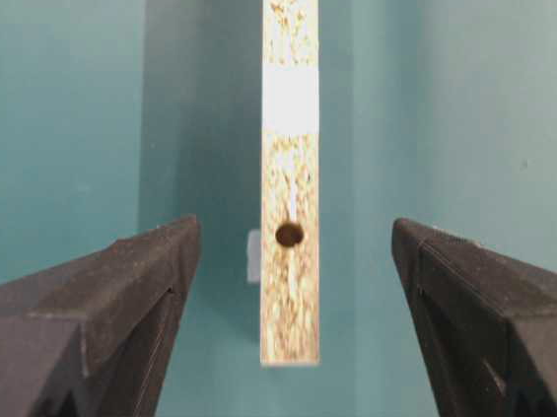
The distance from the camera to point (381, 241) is 22cm.
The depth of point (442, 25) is 23cm.
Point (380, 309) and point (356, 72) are 9cm apart.
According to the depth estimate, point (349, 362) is 22cm from the camera.
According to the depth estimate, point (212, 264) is 22cm from the camera.
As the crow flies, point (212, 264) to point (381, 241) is 6cm.
